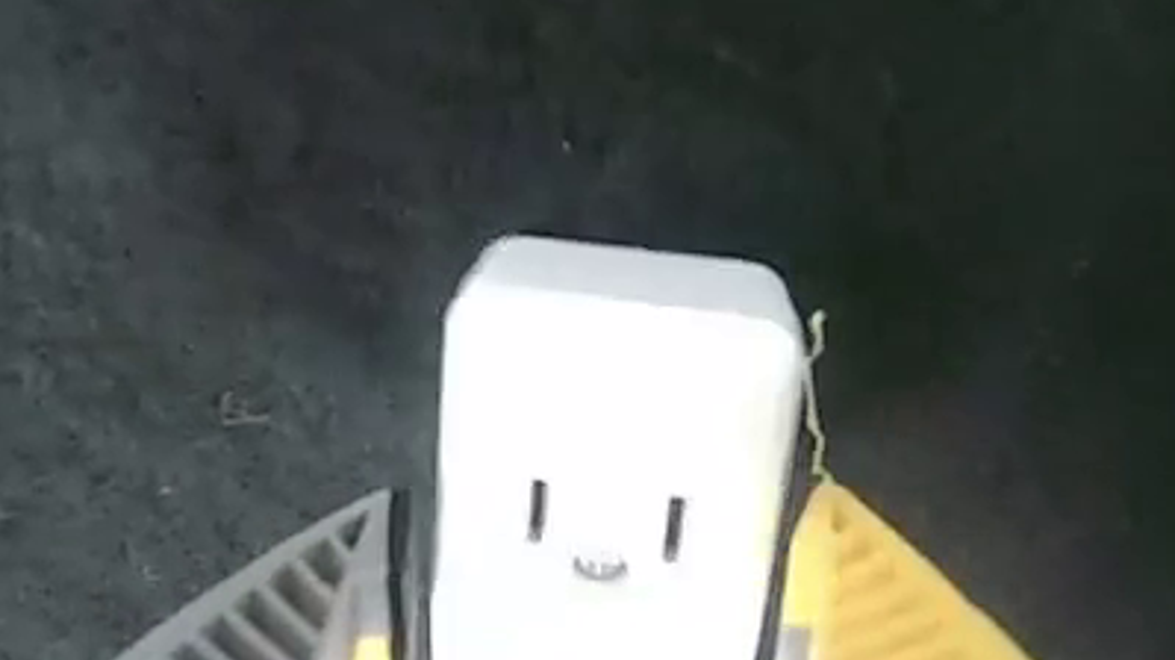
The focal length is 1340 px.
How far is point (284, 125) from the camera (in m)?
0.138
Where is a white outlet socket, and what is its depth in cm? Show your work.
Position in the image: (619, 422)
Opposite edges: (433, 521), (775, 561)
Apparent span = √((775 - 433)² + (561 - 521)²) = 344 px
Physical span ≈ 2.9 cm
Distance from the camera = focal length × physical span / apparent span = 1340 × 2.9 / 344 = 11.3 cm
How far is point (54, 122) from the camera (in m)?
0.142
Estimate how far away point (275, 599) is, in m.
0.109
